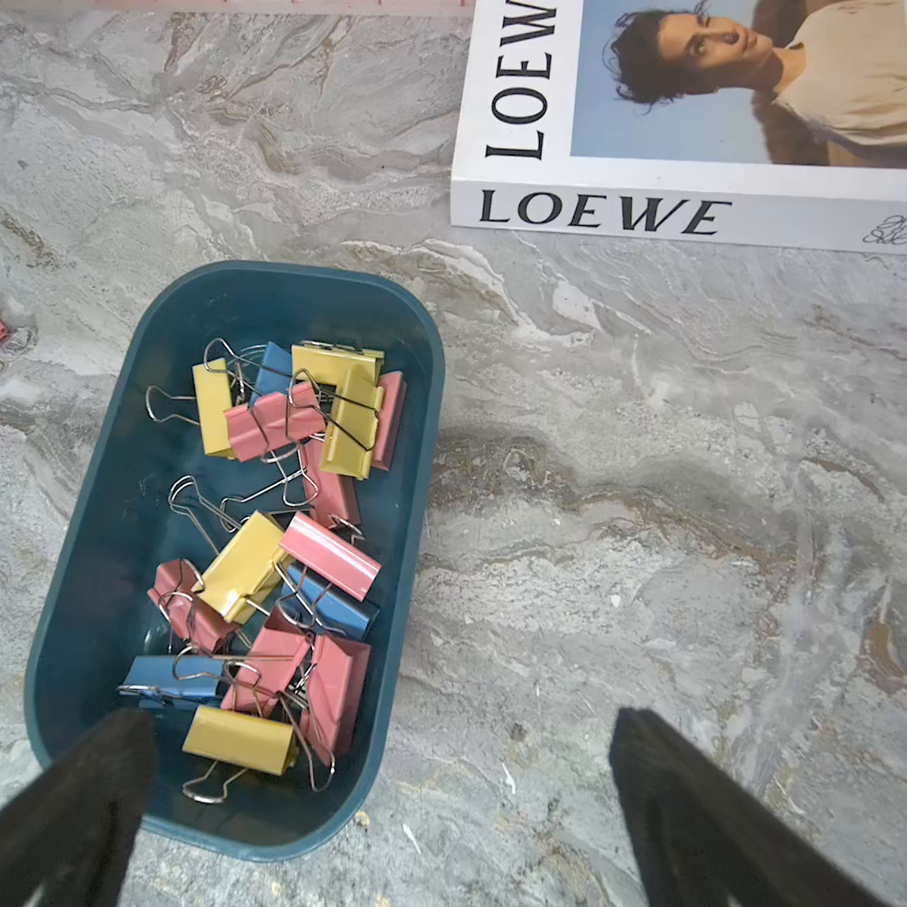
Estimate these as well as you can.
To avoid crossing, the arm entering from the image's left edge should take which object, the book at (725, 121) or the pink binder clip at (311, 543)?

the pink binder clip

In top-left-origin pixel coordinates, is the y of the book at (725, 121) minus the y of the pink binder clip at (311, 543) positive or negative?

negative

If a cloth were dragged sideways across the view toward the right, which would be the final one it met, the book at (725, 121) or the pink binder clip at (311, 543)?

the book

